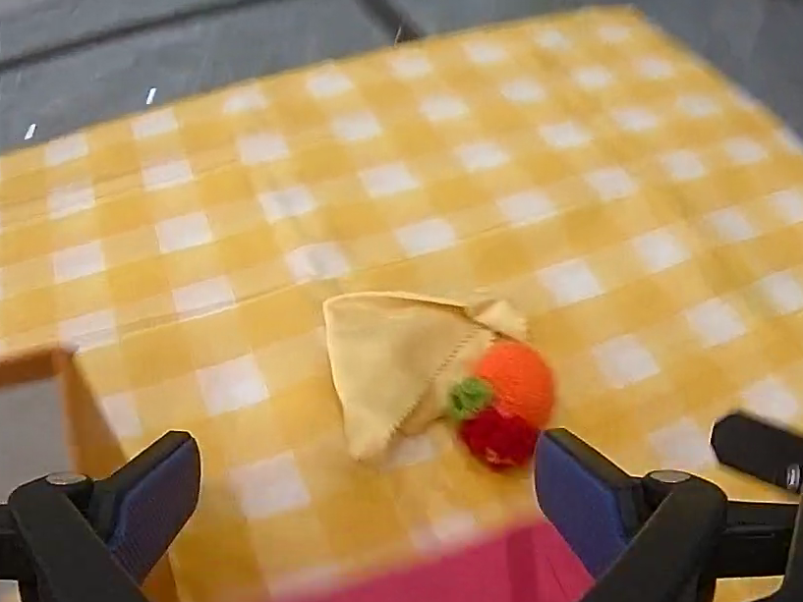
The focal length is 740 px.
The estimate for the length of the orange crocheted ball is 3.8 cm.
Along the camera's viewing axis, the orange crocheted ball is 29.3 cm out.
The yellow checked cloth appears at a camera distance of 42.0 cm.
